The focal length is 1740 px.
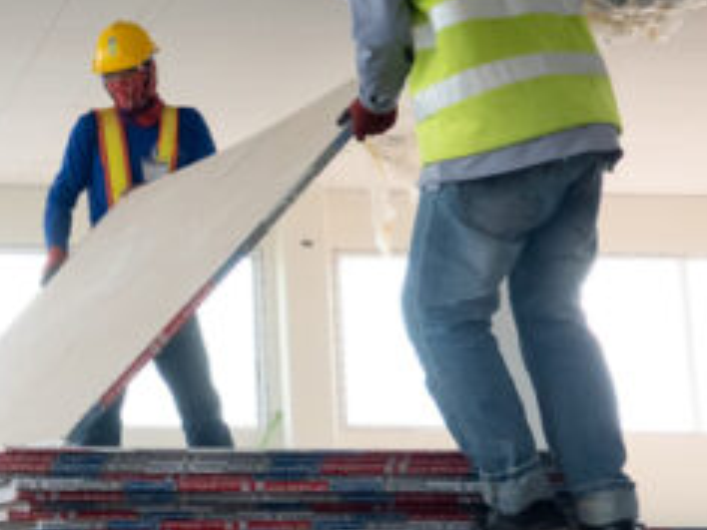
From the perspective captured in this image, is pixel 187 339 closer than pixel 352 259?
Yes

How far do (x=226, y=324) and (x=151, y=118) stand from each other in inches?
438

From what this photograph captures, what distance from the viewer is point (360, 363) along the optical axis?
16318mm

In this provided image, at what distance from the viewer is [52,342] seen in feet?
14.0

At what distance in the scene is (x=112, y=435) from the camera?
4773 mm

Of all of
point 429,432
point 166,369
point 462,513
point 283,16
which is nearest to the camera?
point 462,513

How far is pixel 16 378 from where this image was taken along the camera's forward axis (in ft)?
14.0

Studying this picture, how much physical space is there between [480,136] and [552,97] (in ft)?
0.51

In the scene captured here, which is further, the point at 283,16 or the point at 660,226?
the point at 660,226

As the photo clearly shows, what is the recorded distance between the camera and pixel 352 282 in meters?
16.5

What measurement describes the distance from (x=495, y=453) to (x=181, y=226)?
3.68ft

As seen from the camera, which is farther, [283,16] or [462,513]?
[283,16]

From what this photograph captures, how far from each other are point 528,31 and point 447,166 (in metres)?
0.31

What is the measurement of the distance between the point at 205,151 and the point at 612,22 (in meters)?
5.69

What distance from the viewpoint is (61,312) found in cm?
454

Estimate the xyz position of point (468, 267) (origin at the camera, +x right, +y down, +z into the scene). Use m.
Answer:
(0.22, 0.00, 3.47)

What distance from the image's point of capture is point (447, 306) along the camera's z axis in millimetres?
3471

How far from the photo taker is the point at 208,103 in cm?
1261

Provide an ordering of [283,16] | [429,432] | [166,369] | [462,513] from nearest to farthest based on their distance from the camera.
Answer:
[462,513]
[166,369]
[283,16]
[429,432]

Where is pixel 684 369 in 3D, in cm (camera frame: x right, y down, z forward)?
(303, 96, 1709)

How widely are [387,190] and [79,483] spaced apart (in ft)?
34.5

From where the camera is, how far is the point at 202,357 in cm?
491

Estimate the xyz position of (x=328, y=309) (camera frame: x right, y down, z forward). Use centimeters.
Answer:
(-24, 41, 1616)
